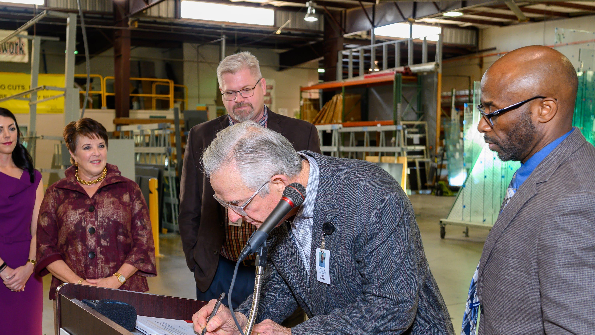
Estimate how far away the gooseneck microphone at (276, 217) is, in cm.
118.7
